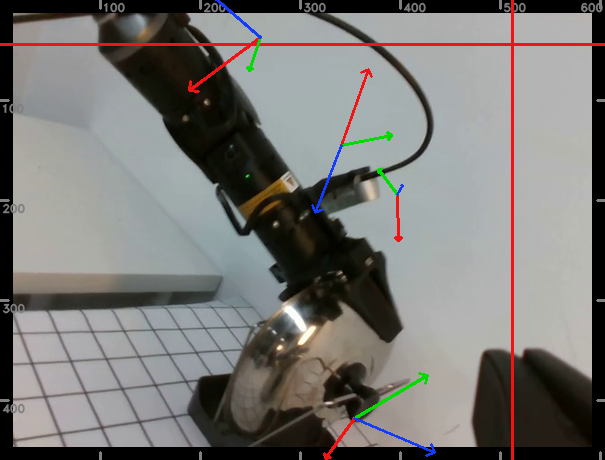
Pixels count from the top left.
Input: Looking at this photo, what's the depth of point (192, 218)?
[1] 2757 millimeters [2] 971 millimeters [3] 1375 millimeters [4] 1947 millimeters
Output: [2]
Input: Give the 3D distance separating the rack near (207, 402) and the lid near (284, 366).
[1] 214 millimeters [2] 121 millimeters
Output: [1]
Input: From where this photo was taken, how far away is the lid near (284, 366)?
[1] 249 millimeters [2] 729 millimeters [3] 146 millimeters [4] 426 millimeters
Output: [4]
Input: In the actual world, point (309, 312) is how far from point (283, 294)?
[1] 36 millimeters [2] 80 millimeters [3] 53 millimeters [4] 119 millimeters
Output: [1]
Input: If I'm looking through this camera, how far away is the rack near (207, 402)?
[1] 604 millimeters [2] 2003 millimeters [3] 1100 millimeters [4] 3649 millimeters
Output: [1]
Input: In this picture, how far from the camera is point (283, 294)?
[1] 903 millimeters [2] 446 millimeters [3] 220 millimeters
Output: [2]
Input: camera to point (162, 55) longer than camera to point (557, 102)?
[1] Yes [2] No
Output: [2]
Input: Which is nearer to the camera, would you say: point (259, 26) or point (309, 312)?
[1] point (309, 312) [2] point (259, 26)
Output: [1]
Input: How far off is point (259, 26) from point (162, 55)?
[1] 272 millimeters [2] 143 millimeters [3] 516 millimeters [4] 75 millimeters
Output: [3]
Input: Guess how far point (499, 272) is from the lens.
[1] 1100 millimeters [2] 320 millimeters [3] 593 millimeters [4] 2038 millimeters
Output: [3]
